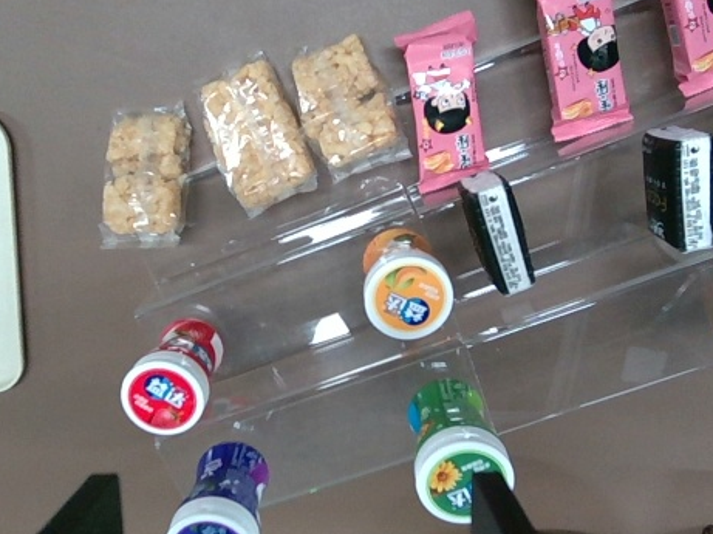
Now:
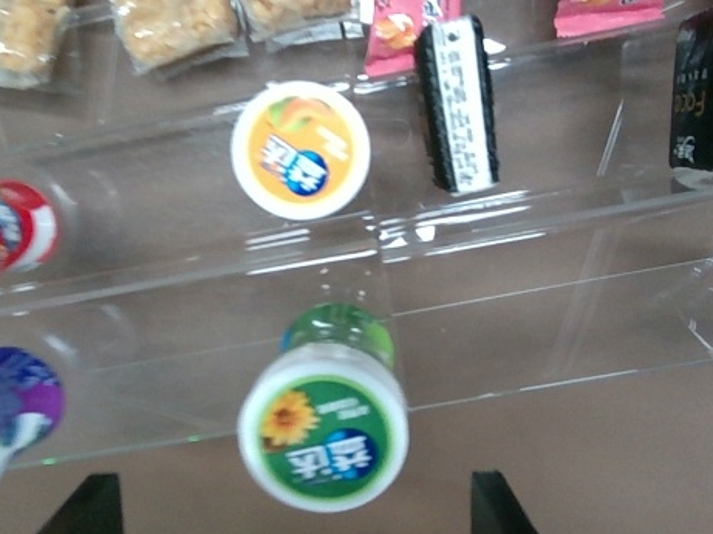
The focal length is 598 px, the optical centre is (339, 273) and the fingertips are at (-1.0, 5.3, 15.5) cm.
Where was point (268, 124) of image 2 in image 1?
[387, 287]
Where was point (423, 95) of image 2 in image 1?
[475, 232]
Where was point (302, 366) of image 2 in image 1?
[447, 446]
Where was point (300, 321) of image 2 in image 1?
[421, 396]
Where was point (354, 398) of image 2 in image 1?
[481, 460]
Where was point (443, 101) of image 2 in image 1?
[491, 239]
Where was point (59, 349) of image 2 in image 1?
[258, 436]
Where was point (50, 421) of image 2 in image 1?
[265, 484]
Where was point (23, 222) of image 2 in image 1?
[210, 352]
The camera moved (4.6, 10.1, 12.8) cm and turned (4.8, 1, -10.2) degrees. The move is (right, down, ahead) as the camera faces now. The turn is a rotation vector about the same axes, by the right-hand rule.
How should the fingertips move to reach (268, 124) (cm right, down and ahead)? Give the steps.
Same point in image 1: (387, 287)
Lens distortion: small
Without the rotation = (387, 287) rotated by (-4.8, -1, 10.2) degrees = (369, 344)
Parallax in y = 344 − 124 = 220 px
Pixels from centre = 344 − 273 = 71 px
Depth = (focal length × move down − pixels from centre × move ahead) ÷ parallax = (598 × 10.1 − 71 × 12.8) ÷ 220 = (6039.8 − 908.8) ÷ 220 = 5131 ÷ 220 = 23.3 cm
Right of the camera = (x − centre x) × depth ÷ focal length = (268 − 339) × 23.3 ÷ 598 = -2.8 cm
Down from the camera = (y − centre y) × depth ÷ focal length = (124 − 273) × 23.3 ÷ 598 = -5.8 cm
From the fingertips = (right, down, depth) − fingertips = (-2.8, -5.8, 23.3) − (-1.0, 5.3, 15.5) = (-1.8, -11.1, 7.8) cm
Would closing now pinch that exact spot? no
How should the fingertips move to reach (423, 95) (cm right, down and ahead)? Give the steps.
Same point in image 1: (475, 232)
Lens distortion: small
Without the rotation = (475, 232) rotated by (-4.8, -1, 10.2) degrees = (465, 306)
Parallax in y = 306 − 95 = 211 px
Pixels from centre = 306 − 273 = 33 px
Depth = (focal length × move down − pixels from centre × move ahead) ÷ parallax = (598 × 10.1 − 33 × 12.8) ÷ 211 = (6039.8 − 422.4) ÷ 211 = 5617.4 ÷ 211 = 26.6 cm
Right of the camera = (x − centre x) × depth ÷ focal length = (423 − 339) × 26.6 ÷ 598 = 3.7 cm
Down from the camera = (y − centre y) × depth ÷ focal length = (95 − 273) × 26.6 ÷ 598 = -7.9 cm
From the fingertips = (right, down, depth) − fingertips = (3.7, -7.9, 26.6) − (-1.0, 5.3, 15.5) = (4.7, -13.2, 11.1) cm
Would closing now pinch that exact spot? no
